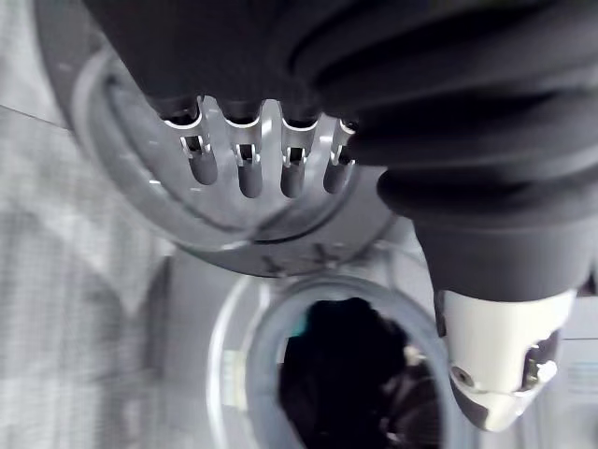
Would you say the surface at column 38, row 108 sits under 35 cm away from the camera? Answer yes or no.
Answer: No
Can you tell how far the surface at column 320, row 235 is from the camera?
Answer: 33.9 cm
Can you tell how far the surface at column 120, row 43 is from the camera?
Answer: 6.6 cm
What's the distance to the surface at column 509, row 354 from the camera position?
Answer: 7.9 cm
How far does the camera sit from the surface at column 269, row 340?
Answer: 46.7 cm
How far away from the viewer does the surface at column 233, row 65 sit?
Answer: 6.7 cm
How far away from the viewer does the surface at column 191, row 64 sit?
Answer: 6.9 cm
